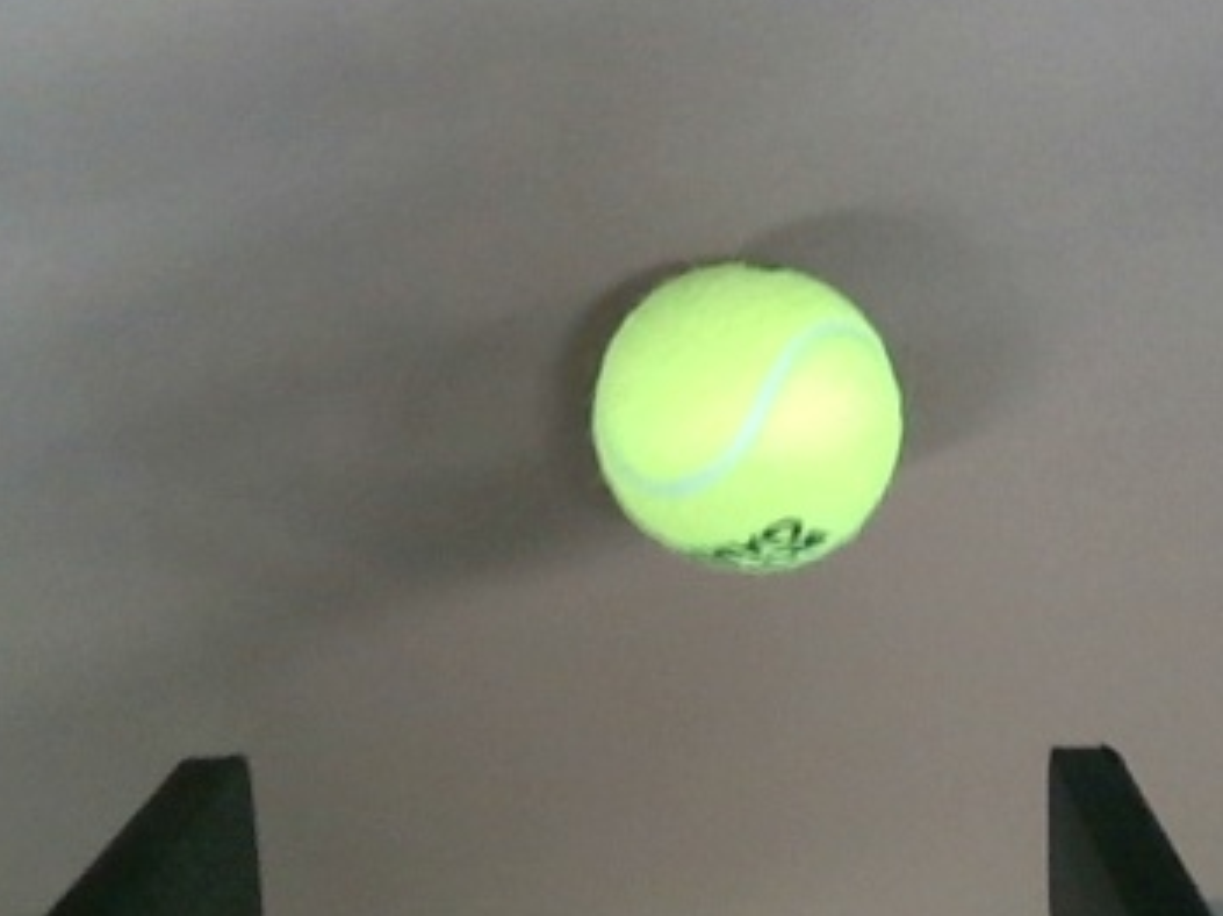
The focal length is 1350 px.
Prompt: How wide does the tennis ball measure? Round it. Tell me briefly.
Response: 7 centimetres wide.

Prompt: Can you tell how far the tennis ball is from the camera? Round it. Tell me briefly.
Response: Maybe 28 centimetres.

